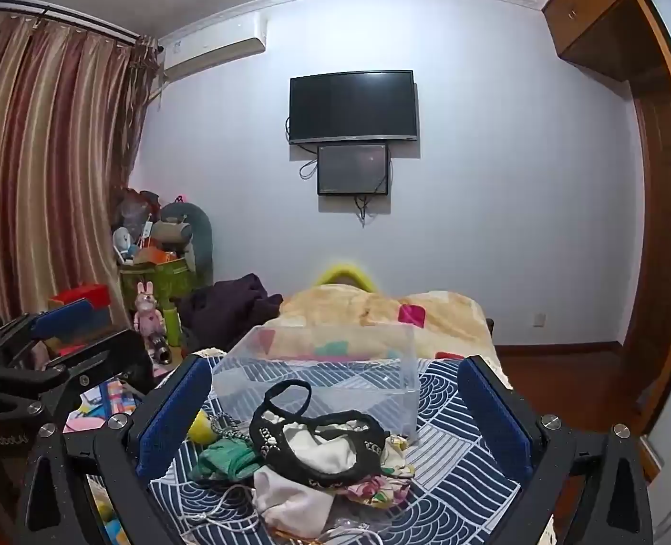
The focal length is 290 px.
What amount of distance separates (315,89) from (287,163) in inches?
19.04

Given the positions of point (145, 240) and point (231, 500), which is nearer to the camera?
point (231, 500)

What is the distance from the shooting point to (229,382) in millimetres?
319

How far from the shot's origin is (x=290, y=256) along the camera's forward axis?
1792mm

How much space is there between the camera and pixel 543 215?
4.670ft

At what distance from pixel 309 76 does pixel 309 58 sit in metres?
0.197

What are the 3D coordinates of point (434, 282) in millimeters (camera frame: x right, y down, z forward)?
(575, 57, 1651)

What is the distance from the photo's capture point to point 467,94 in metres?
1.373

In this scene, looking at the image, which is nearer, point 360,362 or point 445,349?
point 360,362

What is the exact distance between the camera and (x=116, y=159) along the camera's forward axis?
5.276ft

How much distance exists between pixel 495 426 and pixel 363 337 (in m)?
0.371

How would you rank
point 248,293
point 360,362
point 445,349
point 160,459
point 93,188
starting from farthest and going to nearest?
point 93,188, point 248,293, point 445,349, point 360,362, point 160,459

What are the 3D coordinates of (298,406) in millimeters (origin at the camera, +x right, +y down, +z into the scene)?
(-41, 152, 309)

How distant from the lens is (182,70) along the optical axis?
162.8 cm

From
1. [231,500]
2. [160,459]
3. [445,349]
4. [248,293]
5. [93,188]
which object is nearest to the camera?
[160,459]

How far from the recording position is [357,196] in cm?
163.7

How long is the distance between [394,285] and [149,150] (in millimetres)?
2092

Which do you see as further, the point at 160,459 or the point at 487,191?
the point at 487,191

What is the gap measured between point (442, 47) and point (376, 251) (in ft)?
4.500

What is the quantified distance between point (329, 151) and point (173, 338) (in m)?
1.228

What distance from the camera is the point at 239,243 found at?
72.47 inches

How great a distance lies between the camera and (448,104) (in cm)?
141.3

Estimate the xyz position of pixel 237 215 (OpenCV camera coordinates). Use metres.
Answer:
(-0.631, -0.370, 1.802)
